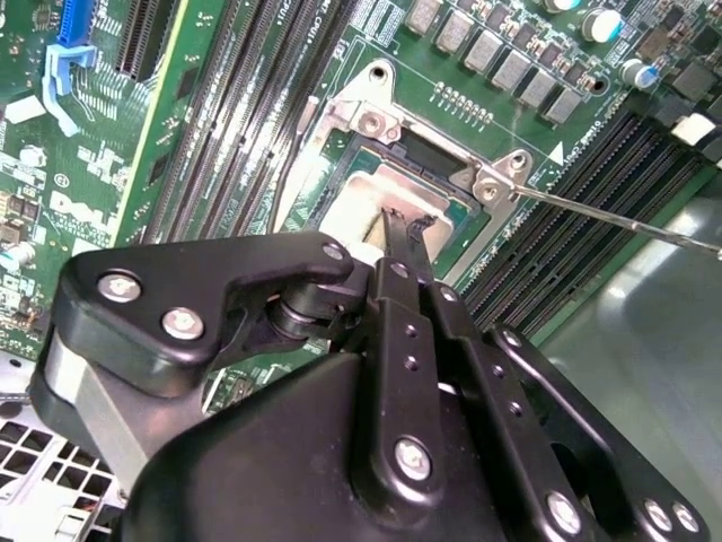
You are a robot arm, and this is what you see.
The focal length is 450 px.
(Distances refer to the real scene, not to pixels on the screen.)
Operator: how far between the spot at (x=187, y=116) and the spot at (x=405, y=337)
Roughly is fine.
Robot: 10 centimetres.
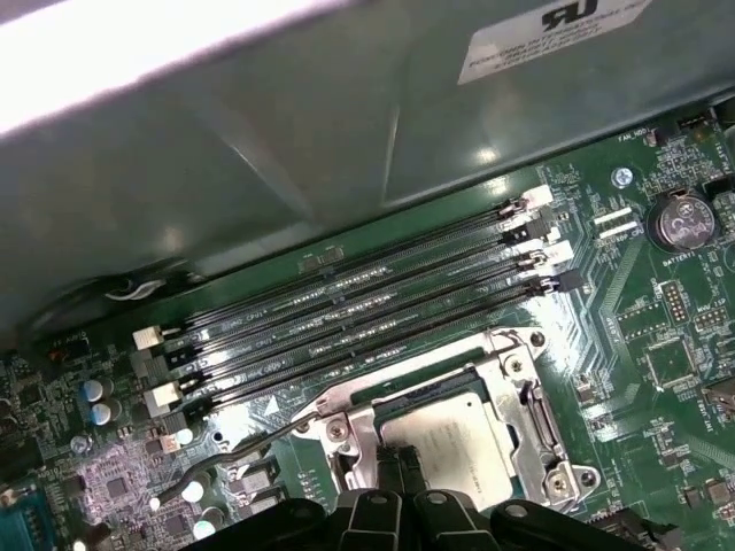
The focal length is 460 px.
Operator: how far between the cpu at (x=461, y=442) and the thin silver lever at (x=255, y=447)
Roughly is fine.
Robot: 7 centimetres.
